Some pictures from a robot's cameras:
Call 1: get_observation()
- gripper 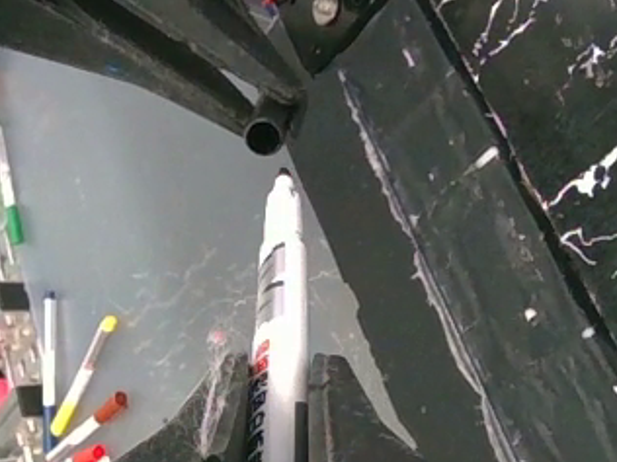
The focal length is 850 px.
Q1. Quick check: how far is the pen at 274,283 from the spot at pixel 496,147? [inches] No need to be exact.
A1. Close to 10in.

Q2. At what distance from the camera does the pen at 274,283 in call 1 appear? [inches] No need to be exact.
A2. Estimated at 6in.

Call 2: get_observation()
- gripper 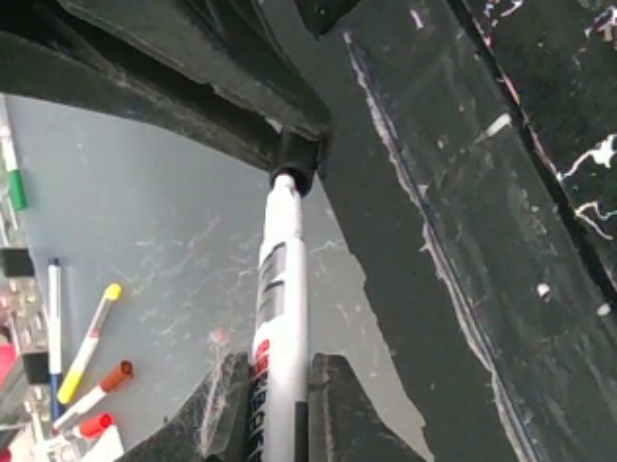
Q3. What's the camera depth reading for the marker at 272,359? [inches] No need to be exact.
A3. Somewhere near 6in.

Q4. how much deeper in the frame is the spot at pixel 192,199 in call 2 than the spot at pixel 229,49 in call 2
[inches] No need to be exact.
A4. Approximately 15in.

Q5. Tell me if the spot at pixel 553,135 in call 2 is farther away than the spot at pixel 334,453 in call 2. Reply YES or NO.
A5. YES

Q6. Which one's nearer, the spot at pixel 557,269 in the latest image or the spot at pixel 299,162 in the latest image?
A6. The spot at pixel 299,162 in the latest image is closer to the camera.

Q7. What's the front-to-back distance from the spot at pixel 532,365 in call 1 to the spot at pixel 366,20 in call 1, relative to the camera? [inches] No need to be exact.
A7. Estimated 4in.

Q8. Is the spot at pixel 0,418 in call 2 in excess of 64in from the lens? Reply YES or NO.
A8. NO

